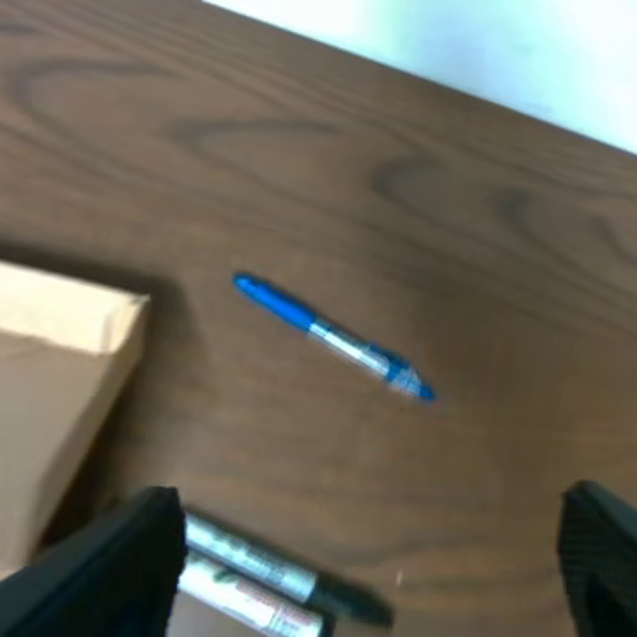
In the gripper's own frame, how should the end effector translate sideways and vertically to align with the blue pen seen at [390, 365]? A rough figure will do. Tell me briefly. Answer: You'd move 1 centimetre right and 11 centimetres down.
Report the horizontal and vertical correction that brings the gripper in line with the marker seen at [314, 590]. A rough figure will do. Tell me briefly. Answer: 3 centimetres left and 19 centimetres down should do it.
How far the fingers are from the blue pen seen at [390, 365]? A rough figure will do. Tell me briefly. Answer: The fingertips are 27 centimetres from the blue pen.
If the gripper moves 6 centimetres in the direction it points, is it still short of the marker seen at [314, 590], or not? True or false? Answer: true
